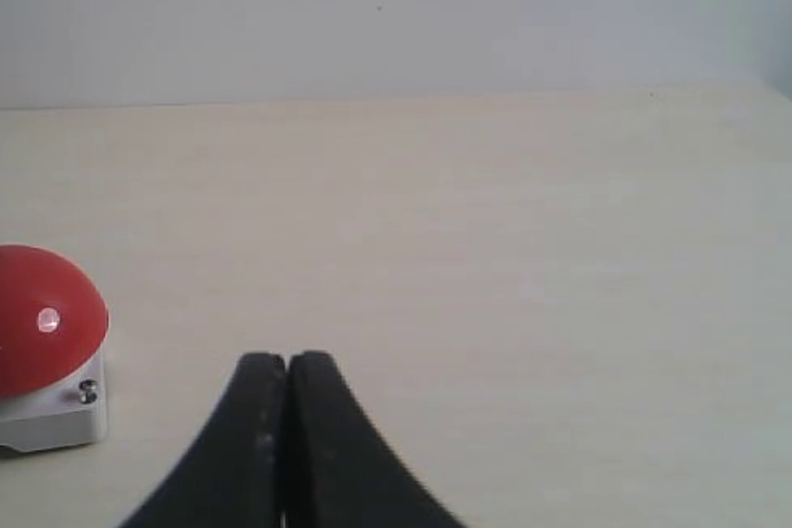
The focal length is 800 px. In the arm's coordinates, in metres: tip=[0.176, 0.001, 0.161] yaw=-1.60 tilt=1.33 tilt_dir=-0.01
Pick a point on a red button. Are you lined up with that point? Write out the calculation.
Red button: pixel (4, 318)
Spot straight below the gripper: below the picture
Error right in the picture ≈ -0.123 m
Error up in the picture ≈ 0.172 m
Picture right, in the arm's axes = (cos(yaw), sin(yaw)) = (cos(-1.60), sin(-1.60)) = (-0.029, -1.000)
Picture up, in the arm's axes = (-sin(yaw), cos(yaw)) = (1.000, -0.029)
Move = error right × picture right + error up × picture up = -0.123 × (-0.029, -1.000) + 0.172 × (1.000, -0.029) = (0.176, 0.118) m
Goal = tip + move = (0.176, 0.001) + (0.176, 0.118) = (0.352, 0.119) m
Length of the move = √(0.176² + 0.118²) = 0.212 m
Lined up (within 0.02 m)? 0.212 ≥ 0.02, so no
